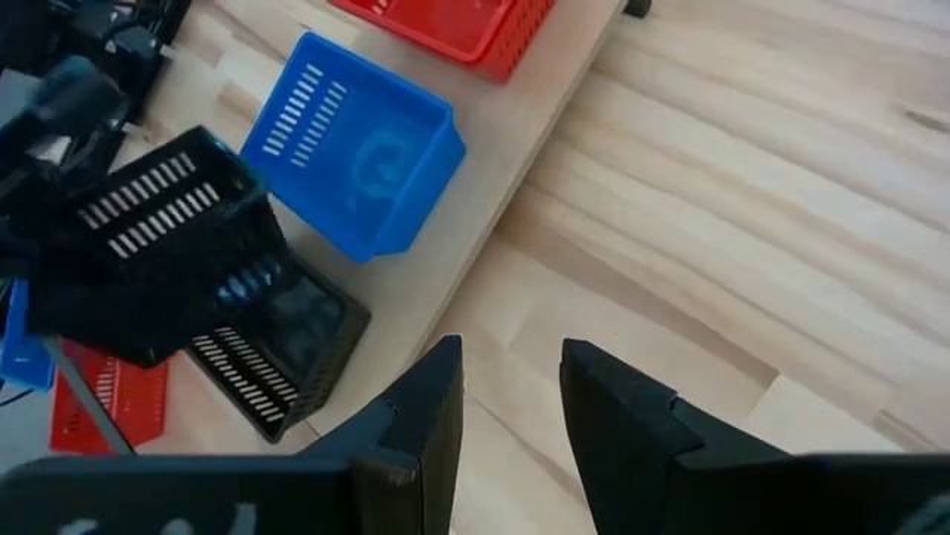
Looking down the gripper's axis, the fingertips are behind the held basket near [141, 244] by 0.177 m.
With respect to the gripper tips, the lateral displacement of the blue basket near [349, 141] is 0.111 m to the left.
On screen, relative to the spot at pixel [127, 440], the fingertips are higher.
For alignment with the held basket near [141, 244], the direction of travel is left.
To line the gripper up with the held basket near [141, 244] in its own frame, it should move 0.207 m to the left and 0.028 m down.
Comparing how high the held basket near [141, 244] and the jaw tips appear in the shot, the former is higher.
